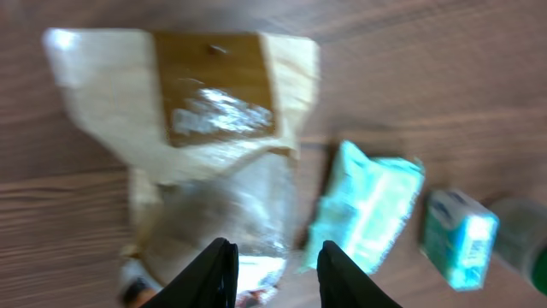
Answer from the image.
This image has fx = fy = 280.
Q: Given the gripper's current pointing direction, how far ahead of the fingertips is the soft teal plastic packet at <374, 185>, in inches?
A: The soft teal plastic packet at <374, 185> is 4.3 inches ahead.
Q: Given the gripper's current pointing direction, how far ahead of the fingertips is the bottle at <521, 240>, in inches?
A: The bottle at <521, 240> is 4.6 inches ahead.
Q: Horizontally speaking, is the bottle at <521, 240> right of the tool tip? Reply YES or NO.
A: YES
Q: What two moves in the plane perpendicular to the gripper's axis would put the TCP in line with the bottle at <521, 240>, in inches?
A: The alignment correction needed for the bottle at <521, 240> in gripper coordinates is 8.7 inches to the right and 4.1 inches down.
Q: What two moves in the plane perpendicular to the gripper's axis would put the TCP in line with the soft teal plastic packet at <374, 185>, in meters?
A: Aligning the claw with the soft teal plastic packet at <374, 185> in the gripper's frame takes 0.077 meters to the right and 0.041 meters down.
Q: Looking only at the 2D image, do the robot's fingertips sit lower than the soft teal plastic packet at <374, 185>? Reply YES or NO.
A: YES.
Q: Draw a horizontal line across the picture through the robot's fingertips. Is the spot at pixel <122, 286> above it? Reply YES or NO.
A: NO.
